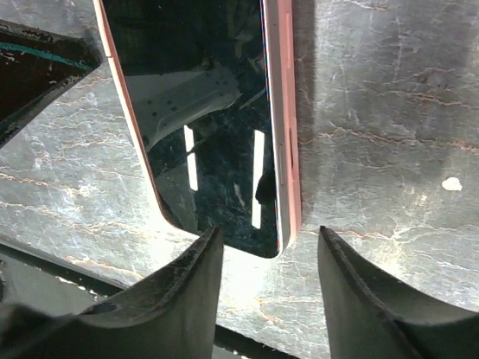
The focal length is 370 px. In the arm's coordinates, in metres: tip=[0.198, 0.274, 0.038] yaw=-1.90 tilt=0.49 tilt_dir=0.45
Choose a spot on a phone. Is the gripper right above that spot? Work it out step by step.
Phone: pixel (196, 38)
Going straight down, the gripper lands at: (284, 212)
Gap right in the image ≈ -0.035 m
Gap up in the image ≈ 0.069 m
Image right, in the arm's axes = (cos(yaw), sin(yaw)) = (cos(-1.90), sin(-1.90)) = (-0.323, -0.946)
Image up, in the arm's axes = (-sin(yaw), cos(yaw)) = (0.946, -0.323)
Move = gap right × image right + gap up × image up = -0.035 × (-0.323, -0.946) + 0.069 × (0.946, -0.323) = (0.077, 0.011) m
New position = tip + move = (0.198, 0.274) + (0.077, 0.011) = (0.275, 0.285) m
Distance to move = √(0.077² + 0.011²) = 0.078 m
Lined up (within 0.02 m)? 0.078 ≥ 0.02, so no
